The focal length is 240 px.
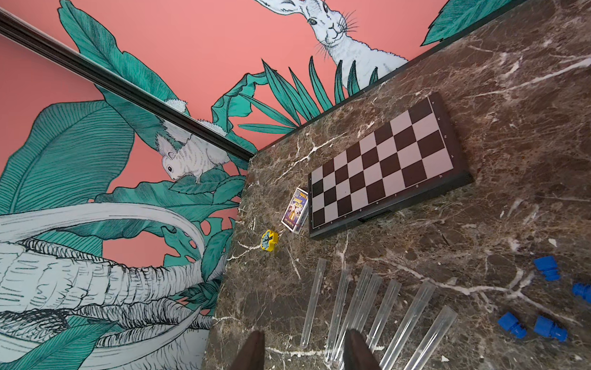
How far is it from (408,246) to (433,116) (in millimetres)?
184

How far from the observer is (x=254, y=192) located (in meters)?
0.777

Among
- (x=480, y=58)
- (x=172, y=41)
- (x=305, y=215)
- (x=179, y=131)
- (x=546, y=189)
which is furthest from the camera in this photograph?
(x=179, y=131)

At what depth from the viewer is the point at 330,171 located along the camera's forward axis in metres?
0.490

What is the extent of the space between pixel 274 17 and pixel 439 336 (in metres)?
0.558

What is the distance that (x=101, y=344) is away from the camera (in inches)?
22.60

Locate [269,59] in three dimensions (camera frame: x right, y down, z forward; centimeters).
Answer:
(-5.9, -26.5, 56.8)

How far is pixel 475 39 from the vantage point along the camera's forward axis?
382 millimetres

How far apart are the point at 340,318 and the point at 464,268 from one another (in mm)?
201

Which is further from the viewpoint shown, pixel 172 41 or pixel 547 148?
pixel 172 41

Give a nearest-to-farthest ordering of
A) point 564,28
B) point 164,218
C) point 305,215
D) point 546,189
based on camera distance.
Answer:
point 546,189 < point 564,28 < point 305,215 < point 164,218

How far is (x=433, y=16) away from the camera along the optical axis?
1.406 ft

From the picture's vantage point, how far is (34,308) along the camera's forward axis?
52.1 cm

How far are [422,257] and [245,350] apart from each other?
0.318 m

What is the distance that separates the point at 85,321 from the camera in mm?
565

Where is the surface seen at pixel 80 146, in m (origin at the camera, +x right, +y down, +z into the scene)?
(-0.550, -0.089, 0.633)

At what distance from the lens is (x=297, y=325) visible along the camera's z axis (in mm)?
449

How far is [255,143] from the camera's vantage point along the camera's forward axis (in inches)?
34.38

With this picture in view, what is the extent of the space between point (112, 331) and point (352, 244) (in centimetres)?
63.5

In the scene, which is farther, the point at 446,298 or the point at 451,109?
the point at 451,109

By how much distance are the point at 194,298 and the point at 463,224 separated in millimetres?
736

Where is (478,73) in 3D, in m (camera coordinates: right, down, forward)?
(0.273, -0.154, 0.359)

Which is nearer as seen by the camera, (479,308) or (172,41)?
(479,308)
